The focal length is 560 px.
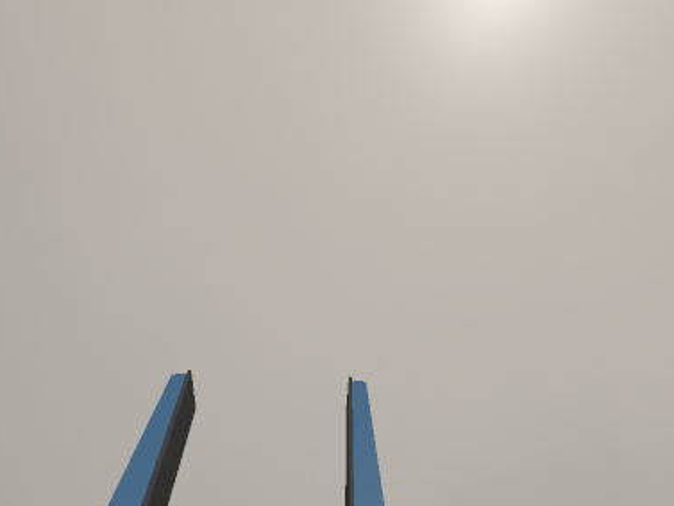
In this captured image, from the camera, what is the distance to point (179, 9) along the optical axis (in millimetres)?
173

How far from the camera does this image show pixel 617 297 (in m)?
0.142

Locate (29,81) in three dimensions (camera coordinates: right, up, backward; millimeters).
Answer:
(-92, 51, -171)

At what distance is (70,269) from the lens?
0.512 feet

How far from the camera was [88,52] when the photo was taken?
0.564 ft

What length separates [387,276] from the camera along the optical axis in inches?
5.84

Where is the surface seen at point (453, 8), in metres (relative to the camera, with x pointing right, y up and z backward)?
(0.034, 0.072, -0.165)

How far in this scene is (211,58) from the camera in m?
0.168

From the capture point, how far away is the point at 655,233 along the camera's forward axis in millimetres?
145

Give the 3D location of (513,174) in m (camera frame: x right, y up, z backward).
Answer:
(0.048, 0.021, -0.152)

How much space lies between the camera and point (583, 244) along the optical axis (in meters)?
0.146

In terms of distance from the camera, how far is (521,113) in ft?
0.512
